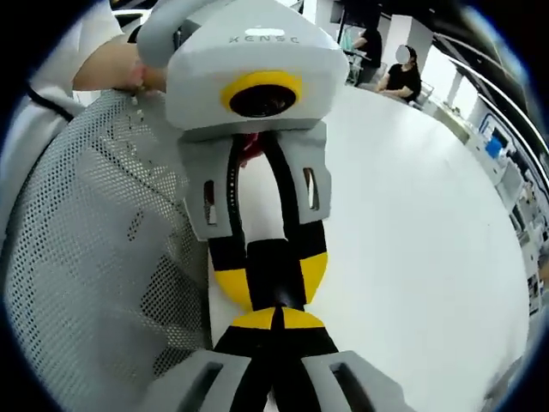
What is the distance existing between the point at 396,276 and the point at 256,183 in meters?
0.198

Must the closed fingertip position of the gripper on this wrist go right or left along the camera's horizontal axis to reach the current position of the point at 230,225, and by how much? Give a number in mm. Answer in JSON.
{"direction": "left", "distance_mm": 40}

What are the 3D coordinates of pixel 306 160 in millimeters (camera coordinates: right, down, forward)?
(20, -37, 110)

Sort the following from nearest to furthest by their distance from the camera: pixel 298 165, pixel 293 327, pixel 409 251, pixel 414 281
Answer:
pixel 293 327 → pixel 298 165 → pixel 414 281 → pixel 409 251

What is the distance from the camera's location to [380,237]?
0.611 ft

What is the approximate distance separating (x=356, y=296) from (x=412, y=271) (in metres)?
0.086

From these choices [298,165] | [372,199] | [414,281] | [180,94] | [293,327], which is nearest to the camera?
[180,94]

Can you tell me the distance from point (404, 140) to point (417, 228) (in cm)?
27.5

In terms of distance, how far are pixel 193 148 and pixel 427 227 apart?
0.973ft

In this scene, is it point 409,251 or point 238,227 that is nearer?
point 238,227

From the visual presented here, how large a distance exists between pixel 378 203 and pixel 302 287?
0.519ft

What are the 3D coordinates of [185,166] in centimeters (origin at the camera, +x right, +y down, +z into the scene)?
(-5.5, -3.2, 9.8)

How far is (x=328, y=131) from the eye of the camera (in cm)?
29.7

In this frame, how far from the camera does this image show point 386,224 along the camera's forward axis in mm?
196

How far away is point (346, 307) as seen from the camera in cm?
14.5

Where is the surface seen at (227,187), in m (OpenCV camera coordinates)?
(-0.029, -0.020, 0.108)

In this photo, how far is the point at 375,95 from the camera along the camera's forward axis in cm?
52.6

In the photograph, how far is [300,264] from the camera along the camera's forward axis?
0.125 meters

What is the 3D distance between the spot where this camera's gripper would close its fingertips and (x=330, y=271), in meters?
0.055

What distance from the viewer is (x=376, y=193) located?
0.222 metres

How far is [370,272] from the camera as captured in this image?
6.45 inches

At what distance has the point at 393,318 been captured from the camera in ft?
0.446

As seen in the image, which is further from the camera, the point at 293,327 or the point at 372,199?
the point at 372,199

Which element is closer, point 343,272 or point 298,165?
point 298,165

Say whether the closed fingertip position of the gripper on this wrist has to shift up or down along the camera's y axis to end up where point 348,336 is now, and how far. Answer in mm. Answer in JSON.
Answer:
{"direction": "down", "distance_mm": 50}

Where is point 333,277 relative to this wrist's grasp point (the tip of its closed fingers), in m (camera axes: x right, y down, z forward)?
(0.044, 0.000, 0.033)

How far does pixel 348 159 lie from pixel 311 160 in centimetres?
18.2
